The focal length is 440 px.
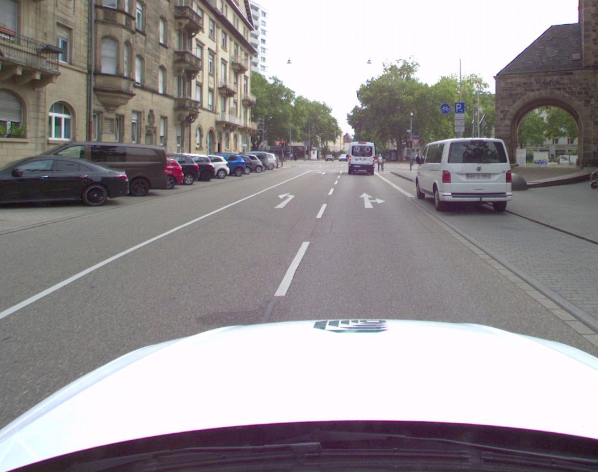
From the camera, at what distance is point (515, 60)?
89.5ft

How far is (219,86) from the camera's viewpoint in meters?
45.5

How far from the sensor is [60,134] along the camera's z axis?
22189 millimetres

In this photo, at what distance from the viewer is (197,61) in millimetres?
35887

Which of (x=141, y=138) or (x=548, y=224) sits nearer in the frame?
(x=548, y=224)

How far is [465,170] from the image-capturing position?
10.8 metres

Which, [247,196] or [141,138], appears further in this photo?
[141,138]

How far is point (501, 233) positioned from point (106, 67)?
2344 centimetres

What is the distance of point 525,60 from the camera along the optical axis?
89.7 feet

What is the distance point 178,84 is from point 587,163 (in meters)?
30.5

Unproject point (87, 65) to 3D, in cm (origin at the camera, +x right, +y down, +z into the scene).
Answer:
(-1102, -892, 2330)

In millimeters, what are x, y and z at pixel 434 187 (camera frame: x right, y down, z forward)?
(3861, -1353, 12192)

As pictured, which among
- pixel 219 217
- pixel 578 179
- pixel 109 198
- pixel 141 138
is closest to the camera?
pixel 219 217

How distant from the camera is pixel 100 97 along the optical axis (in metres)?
24.3

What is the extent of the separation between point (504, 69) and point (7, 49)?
27634 millimetres

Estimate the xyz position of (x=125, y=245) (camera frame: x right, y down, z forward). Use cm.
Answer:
(-296, 9, 825)

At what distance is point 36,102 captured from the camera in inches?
765

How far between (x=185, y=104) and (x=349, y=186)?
1920cm

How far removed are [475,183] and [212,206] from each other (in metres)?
7.82

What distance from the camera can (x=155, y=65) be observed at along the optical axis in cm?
3073

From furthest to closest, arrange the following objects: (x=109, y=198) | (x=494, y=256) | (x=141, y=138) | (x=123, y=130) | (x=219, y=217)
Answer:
(x=141, y=138)
(x=123, y=130)
(x=109, y=198)
(x=219, y=217)
(x=494, y=256)

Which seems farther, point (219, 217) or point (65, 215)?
point (65, 215)

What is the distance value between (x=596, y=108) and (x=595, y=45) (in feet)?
13.0
